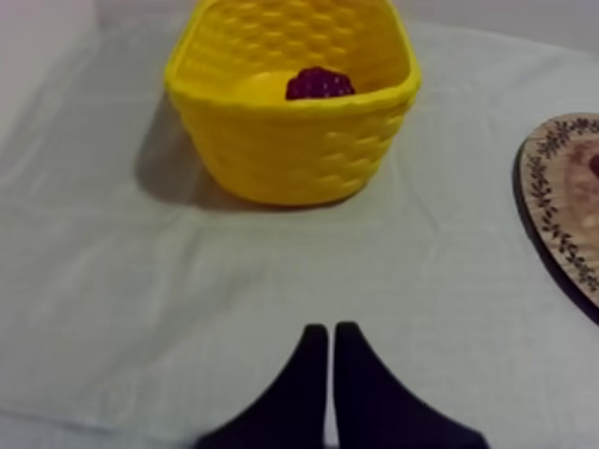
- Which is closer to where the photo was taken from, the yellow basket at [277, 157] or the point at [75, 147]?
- the yellow basket at [277, 157]
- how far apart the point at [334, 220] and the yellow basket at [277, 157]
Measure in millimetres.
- roughly 81 millimetres
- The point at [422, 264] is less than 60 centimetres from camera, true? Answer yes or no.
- yes
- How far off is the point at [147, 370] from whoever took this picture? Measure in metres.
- roughly 0.291 metres
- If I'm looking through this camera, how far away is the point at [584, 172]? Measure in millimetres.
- roughly 405 millimetres
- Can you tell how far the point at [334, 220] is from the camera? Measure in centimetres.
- roughly 37.7 centimetres
